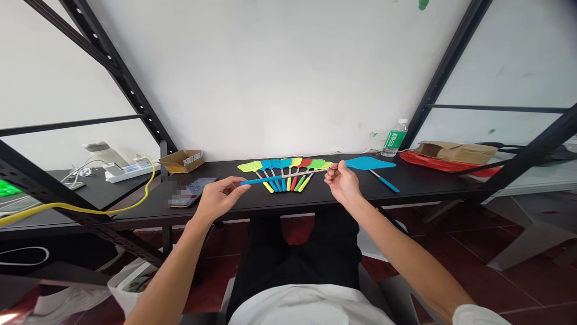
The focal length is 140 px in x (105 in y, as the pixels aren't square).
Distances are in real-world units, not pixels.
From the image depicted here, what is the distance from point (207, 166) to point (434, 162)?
95.2 centimetres

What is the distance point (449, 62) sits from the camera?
20.12 inches

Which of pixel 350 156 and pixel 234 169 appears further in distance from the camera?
pixel 350 156

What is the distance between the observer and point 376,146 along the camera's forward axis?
76.2 cm

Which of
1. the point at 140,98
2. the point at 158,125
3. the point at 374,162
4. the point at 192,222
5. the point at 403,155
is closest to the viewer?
the point at 192,222

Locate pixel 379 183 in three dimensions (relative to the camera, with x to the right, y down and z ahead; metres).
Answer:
(0.308, 0.097, 0.504)

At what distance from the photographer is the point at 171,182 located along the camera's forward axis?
53.5cm

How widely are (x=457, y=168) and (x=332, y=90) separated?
0.629m

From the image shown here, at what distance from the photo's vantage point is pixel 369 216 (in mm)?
294

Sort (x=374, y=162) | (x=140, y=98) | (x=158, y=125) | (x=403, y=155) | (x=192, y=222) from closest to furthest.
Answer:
(x=192, y=222) < (x=374, y=162) < (x=140, y=98) < (x=158, y=125) < (x=403, y=155)

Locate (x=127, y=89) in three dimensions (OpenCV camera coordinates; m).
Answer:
(-0.568, -0.336, 0.496)

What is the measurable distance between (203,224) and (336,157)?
26.05 inches

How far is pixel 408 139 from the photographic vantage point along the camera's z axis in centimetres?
73.0

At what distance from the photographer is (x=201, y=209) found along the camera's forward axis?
277 millimetres

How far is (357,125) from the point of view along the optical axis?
70.7cm

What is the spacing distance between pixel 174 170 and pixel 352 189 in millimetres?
683

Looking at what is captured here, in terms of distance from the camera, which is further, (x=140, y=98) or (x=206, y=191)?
(x=140, y=98)

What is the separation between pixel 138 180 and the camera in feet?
1.809

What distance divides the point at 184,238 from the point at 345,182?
340mm

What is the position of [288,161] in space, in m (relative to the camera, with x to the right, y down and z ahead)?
(-0.014, -0.011, 0.674)

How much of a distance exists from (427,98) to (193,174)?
1064mm

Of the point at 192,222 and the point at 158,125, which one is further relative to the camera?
the point at 158,125

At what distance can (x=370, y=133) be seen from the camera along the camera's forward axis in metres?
0.735
